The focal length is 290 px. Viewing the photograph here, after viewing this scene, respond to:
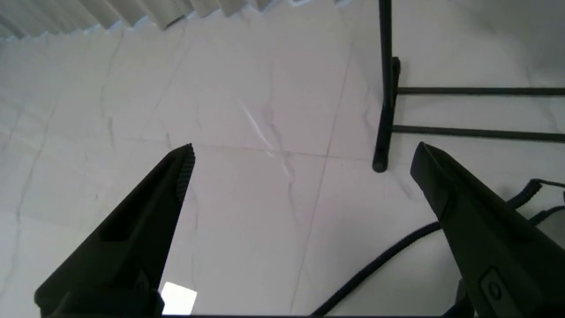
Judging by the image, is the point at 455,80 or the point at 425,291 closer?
the point at 425,291

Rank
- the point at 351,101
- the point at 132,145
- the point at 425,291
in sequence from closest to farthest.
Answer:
the point at 425,291
the point at 351,101
the point at 132,145

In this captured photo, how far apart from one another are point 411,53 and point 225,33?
2.723ft

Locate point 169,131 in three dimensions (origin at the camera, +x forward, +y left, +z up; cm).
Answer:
(114.8, 44.5, 11.7)

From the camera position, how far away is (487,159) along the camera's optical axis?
73.0cm

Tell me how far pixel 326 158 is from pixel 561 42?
0.749m

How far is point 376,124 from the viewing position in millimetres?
881

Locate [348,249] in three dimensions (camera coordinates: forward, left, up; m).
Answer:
(0.740, -0.176, -0.231)

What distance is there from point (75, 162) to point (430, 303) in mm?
1394

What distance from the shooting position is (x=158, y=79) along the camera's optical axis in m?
1.331

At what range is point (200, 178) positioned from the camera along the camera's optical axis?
38.92 inches

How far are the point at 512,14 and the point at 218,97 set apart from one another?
104.3 cm

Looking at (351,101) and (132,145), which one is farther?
(132,145)

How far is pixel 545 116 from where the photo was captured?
0.736m

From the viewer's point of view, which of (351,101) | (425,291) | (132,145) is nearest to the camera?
(425,291)

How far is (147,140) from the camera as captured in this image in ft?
3.802

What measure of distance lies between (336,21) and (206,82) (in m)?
0.592

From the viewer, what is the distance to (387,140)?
2.678ft

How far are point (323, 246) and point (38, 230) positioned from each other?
1.113m

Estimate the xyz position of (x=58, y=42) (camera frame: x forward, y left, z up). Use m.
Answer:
(1.820, 1.422, 0.755)

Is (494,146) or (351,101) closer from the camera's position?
(494,146)

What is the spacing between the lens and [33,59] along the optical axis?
1817mm

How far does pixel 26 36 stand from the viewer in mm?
1978
